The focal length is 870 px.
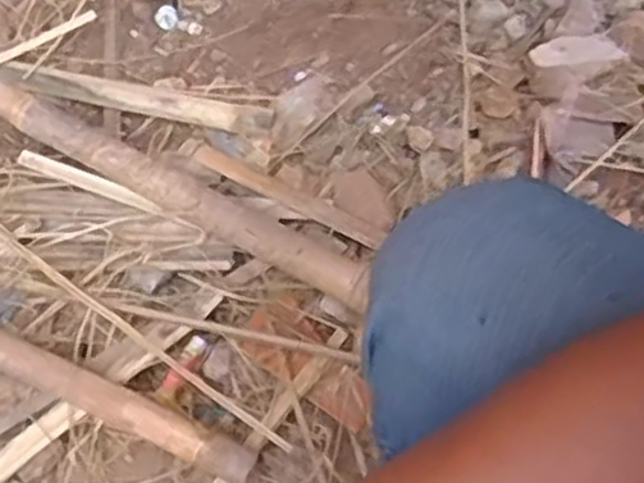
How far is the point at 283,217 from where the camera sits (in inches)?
34.91

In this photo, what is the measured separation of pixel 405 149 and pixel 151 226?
10.96 inches

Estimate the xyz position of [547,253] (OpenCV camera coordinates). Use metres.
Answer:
(0.112, 0.005, 0.438)

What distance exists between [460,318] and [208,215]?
1.507 feet

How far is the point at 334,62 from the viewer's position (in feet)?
3.331

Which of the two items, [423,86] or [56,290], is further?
[423,86]

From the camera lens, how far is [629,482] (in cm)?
35.0

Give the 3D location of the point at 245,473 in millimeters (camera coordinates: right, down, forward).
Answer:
(-69, 206, 783)

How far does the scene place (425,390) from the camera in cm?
45.0

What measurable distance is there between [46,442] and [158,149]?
0.346m

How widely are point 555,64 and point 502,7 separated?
0.129 meters

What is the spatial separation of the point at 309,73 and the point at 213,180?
0.617 feet

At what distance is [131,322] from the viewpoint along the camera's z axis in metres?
0.858

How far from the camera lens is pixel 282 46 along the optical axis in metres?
1.034

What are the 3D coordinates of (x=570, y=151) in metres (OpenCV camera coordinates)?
(0.253, -0.093, 0.895)

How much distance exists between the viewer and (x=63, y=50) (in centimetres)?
102.3

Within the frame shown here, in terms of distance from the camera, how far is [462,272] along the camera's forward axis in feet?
1.440

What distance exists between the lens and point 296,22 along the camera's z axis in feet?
3.446

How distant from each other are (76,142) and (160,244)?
13.9 cm
